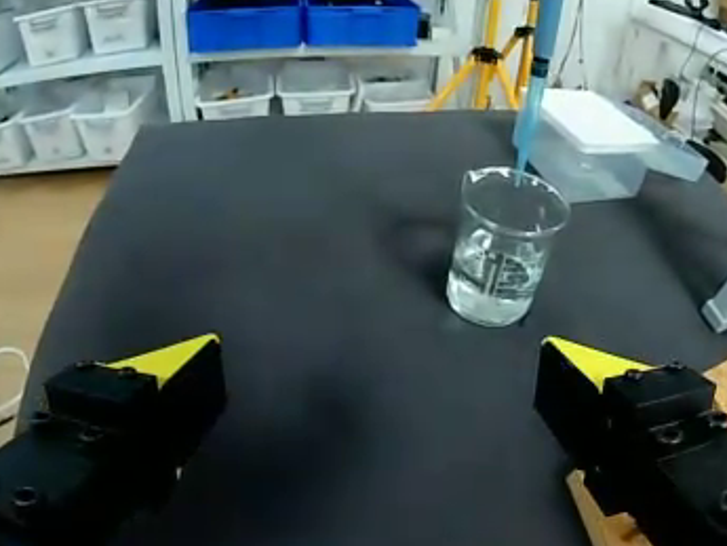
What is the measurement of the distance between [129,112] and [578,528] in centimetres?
179.0

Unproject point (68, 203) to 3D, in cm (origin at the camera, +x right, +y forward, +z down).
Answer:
(-124.0, 155.5, -22.9)

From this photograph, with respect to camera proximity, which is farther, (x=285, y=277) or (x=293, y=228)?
(x=293, y=228)

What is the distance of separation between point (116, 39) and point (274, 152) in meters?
1.460

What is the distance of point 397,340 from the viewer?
0.885ft

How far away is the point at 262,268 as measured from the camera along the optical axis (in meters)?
0.310

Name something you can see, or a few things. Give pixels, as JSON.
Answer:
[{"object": "beaker", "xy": [504, 247]}]

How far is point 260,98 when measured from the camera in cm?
161.1

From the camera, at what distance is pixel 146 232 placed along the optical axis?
0.329 metres

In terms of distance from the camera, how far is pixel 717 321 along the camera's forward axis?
25.8 cm

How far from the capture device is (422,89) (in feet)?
6.351

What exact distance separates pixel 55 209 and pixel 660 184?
6.424ft

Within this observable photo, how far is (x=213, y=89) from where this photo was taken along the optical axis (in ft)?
5.598

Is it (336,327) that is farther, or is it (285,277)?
(285,277)

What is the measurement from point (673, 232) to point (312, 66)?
1738 millimetres

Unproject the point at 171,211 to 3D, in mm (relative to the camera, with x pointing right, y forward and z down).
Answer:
(-163, 351, -46)

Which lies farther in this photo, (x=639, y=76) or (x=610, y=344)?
(x=639, y=76)

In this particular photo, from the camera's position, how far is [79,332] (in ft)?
0.830
